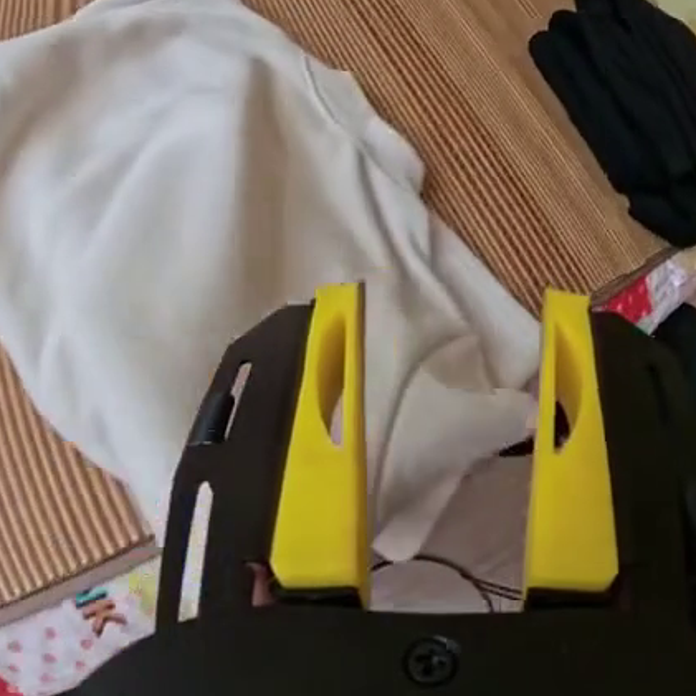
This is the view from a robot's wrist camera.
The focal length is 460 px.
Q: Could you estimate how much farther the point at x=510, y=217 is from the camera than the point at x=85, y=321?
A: around 23.1 centimeters
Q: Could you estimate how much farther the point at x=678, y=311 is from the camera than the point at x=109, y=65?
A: around 23.5 centimeters
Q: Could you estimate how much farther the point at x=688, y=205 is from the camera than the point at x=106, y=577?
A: around 24.3 centimeters
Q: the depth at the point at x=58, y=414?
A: around 27.2 centimeters
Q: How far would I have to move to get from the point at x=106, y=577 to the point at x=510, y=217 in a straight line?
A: around 51.2 centimeters
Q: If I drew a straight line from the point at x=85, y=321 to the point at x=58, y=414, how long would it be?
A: around 6.0 centimeters
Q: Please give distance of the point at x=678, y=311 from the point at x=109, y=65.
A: around 77.6 centimeters
